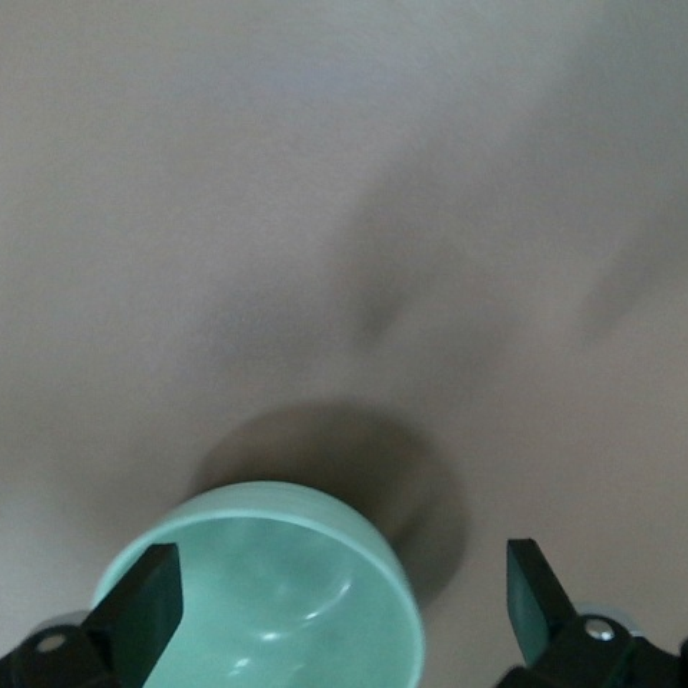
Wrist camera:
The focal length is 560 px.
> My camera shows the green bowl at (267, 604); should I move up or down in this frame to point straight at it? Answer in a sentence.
Go down.
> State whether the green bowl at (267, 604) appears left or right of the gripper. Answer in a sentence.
The answer is left.
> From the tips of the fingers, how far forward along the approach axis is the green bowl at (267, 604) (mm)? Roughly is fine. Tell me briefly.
Roughly 76 mm ahead of the tips.
